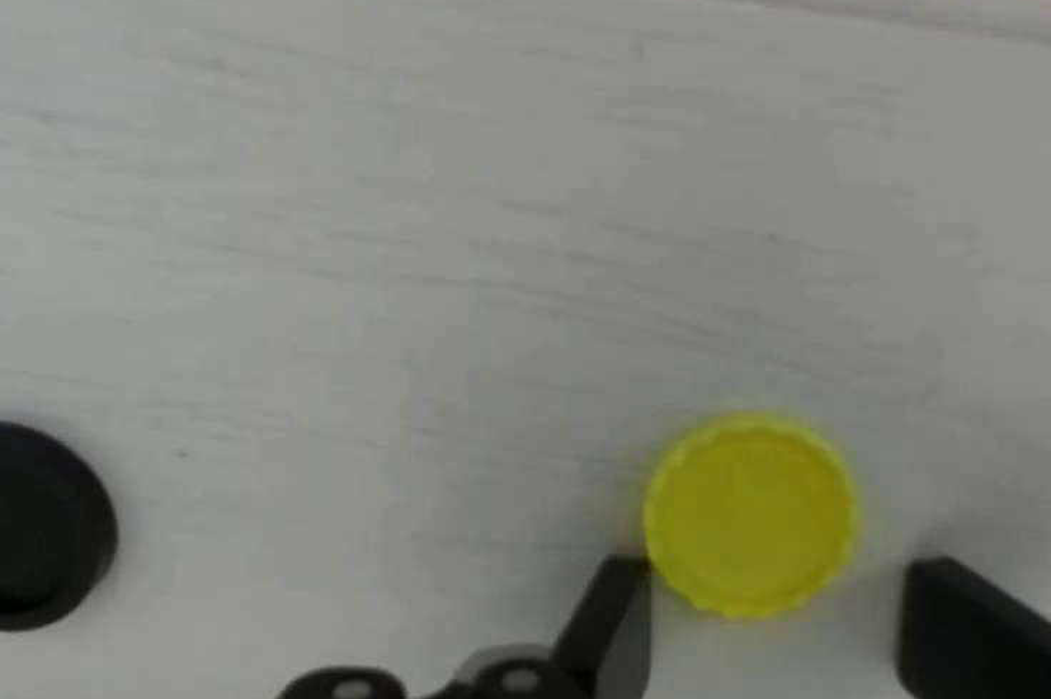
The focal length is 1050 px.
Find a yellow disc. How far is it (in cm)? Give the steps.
Location: (750, 492)
Endpoints: (664, 579), (834, 454)
Size in pixels = sqrt((834 - 664)^2 + (579 - 454)^2) = 211 px
True size: about 3.1 cm
Depth = focal length * true size / size in pixels = 1050 * 3.1 / 211 = 15.4 cm
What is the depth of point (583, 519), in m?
0.16
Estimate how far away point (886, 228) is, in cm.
14.4
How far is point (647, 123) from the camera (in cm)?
13.9
